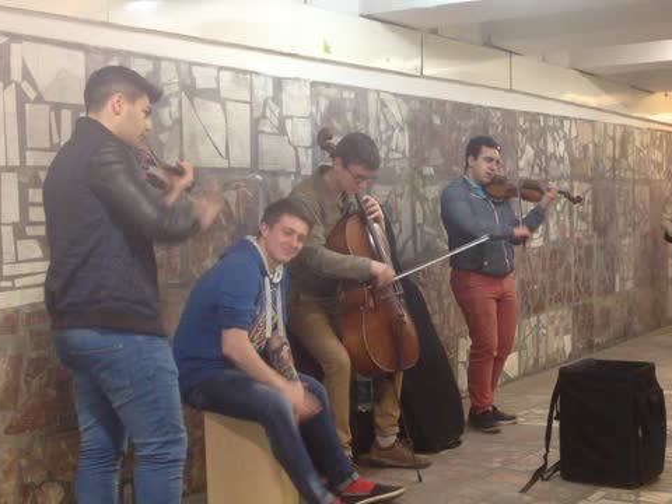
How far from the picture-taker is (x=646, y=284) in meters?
8.73

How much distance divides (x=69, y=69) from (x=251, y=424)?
1481mm

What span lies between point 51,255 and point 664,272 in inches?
291

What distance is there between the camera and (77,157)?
3.01 metres

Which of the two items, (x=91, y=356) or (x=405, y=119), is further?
(x=405, y=119)

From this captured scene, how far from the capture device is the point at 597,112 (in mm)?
7873

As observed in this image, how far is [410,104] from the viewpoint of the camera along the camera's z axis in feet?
17.8

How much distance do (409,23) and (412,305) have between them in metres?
1.76

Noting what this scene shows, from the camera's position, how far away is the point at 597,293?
773 cm

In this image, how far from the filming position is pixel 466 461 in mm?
4490

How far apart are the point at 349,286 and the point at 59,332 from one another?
4.60 ft

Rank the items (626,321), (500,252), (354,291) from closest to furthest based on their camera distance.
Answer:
(354,291) → (500,252) → (626,321)

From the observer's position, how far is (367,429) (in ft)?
14.9

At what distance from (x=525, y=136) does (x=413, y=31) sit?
1.51 meters

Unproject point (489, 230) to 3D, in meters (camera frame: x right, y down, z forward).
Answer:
(0.82, -0.12, 4.92)

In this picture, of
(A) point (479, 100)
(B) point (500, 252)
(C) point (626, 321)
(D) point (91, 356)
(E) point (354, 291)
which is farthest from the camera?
(C) point (626, 321)

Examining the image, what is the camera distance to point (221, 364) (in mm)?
3383

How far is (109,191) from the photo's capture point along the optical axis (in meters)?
2.96

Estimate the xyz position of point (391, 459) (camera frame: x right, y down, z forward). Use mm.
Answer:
(263, 989, 4403)

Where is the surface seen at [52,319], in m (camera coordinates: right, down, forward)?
(-0.93, 0.22, 3.08)

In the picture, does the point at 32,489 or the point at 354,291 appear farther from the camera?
the point at 354,291

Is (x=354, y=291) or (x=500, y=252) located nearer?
(x=354, y=291)

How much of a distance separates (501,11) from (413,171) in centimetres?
104
